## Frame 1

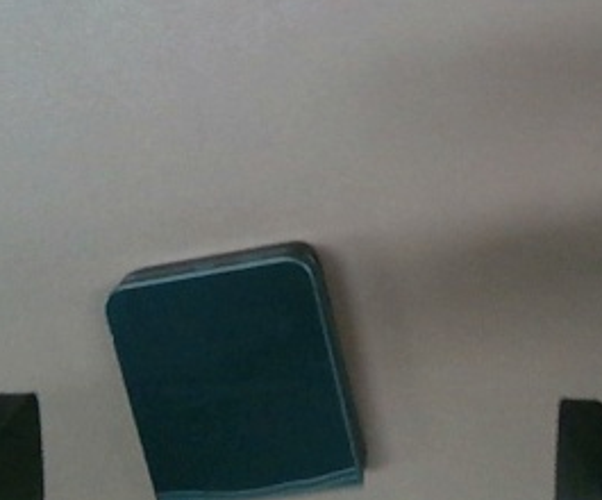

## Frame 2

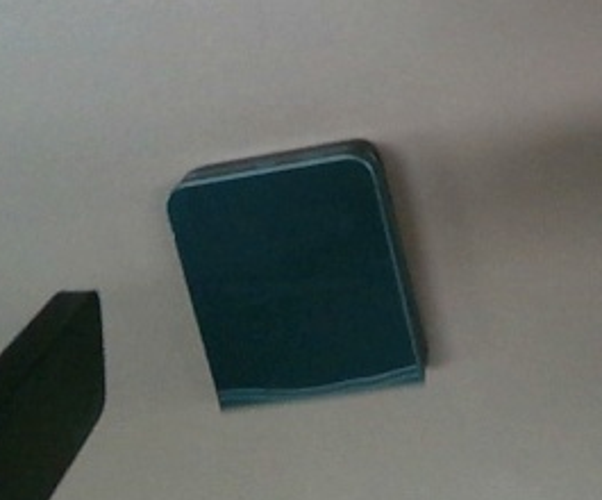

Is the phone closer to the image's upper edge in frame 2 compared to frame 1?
yes

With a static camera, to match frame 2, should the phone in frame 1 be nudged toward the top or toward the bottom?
toward the top

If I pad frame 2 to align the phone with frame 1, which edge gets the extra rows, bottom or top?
top

